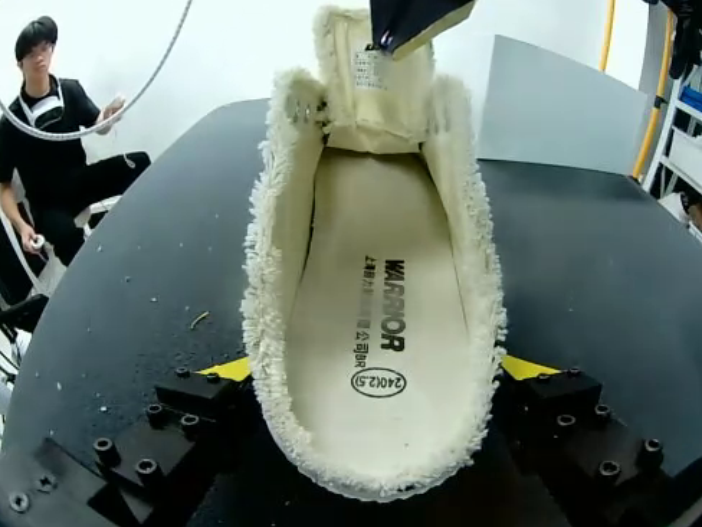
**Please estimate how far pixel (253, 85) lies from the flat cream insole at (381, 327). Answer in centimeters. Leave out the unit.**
124.6

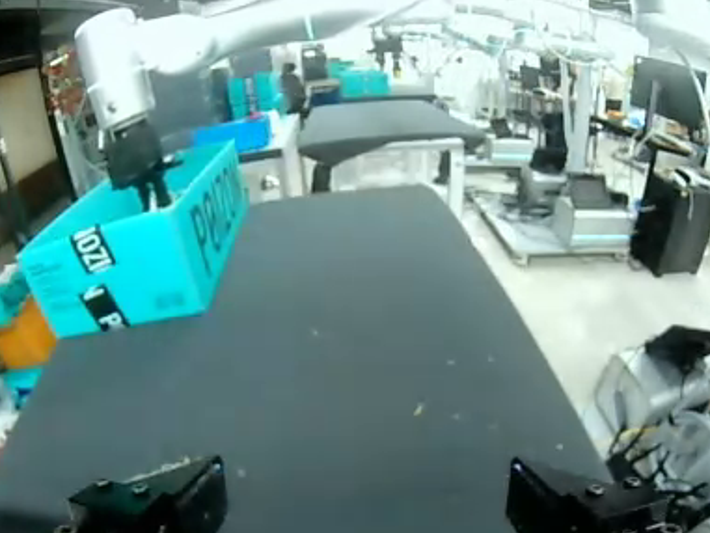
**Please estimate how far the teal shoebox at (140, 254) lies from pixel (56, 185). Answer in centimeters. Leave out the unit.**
351.1

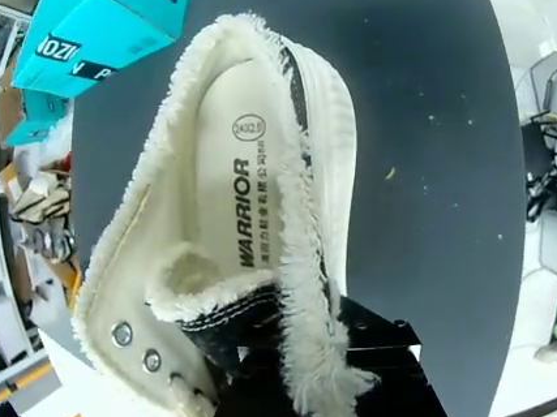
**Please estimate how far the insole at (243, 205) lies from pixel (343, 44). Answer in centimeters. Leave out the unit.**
24.1

